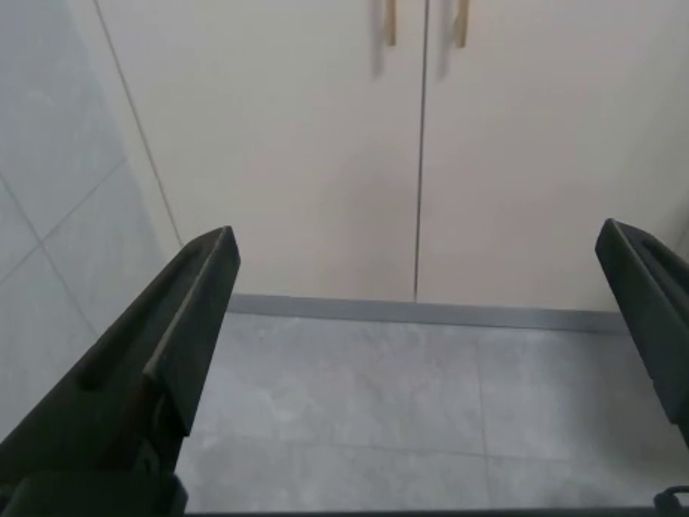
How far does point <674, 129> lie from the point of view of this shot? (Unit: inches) Roughly 23.9 inches
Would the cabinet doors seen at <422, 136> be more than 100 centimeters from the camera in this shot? No
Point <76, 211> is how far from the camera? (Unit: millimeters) Roughly 653 millimeters
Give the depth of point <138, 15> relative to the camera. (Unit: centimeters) Roughly 61.4 centimeters
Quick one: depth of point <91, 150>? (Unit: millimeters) Roughly 672 millimeters
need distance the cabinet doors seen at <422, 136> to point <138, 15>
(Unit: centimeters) Roughly 38.4 centimeters
